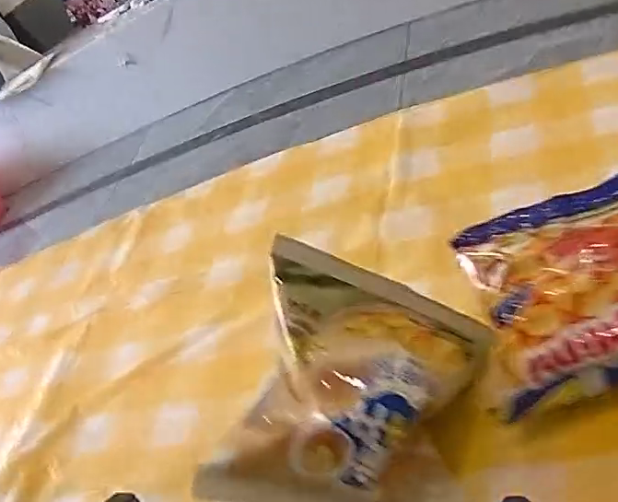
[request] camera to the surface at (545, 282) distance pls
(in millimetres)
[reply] About 247 millimeters.
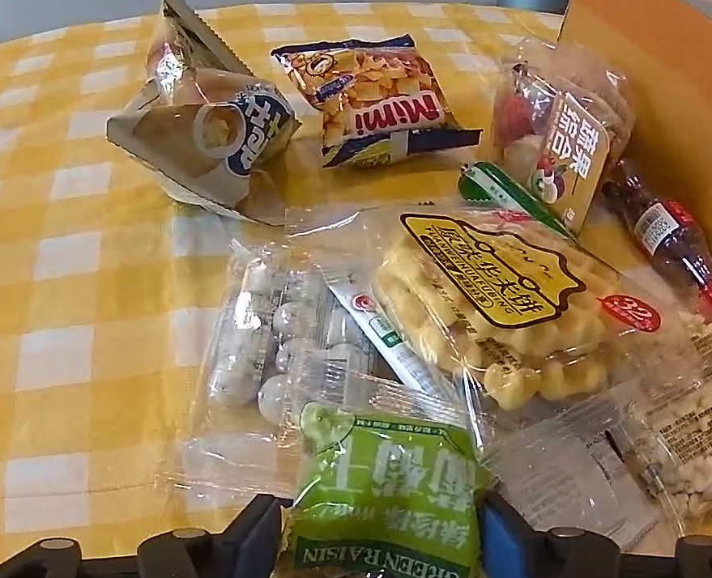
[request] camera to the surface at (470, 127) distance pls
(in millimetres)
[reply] About 341 millimeters.
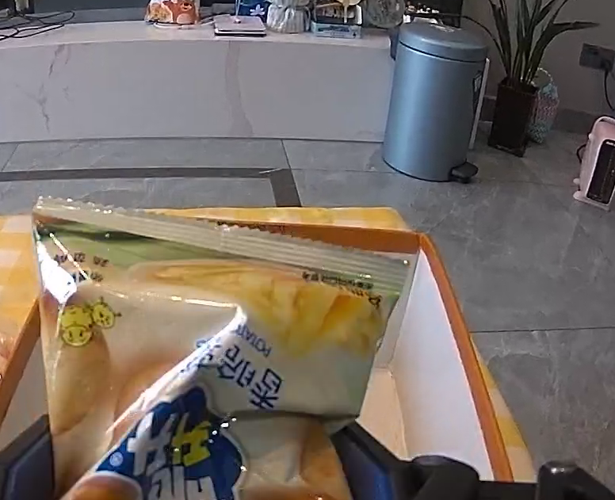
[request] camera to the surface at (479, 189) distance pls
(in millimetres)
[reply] About 1596 millimeters.
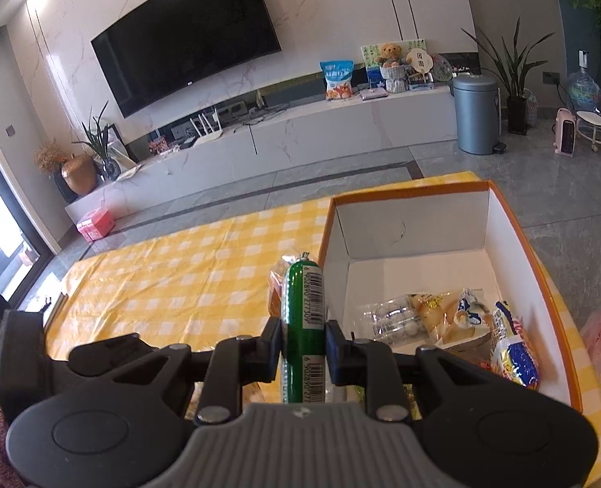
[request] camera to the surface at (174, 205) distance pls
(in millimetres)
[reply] About 1928 millimeters.
